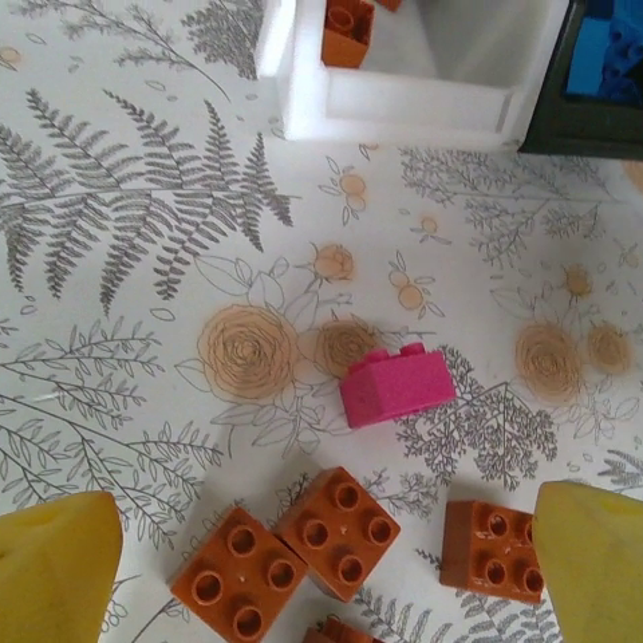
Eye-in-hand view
The camera defines the axes x right, y down, z forward. What's the position of the loose brown bricks relative to it in cm? -> [0.8, 6.5, 17.6]
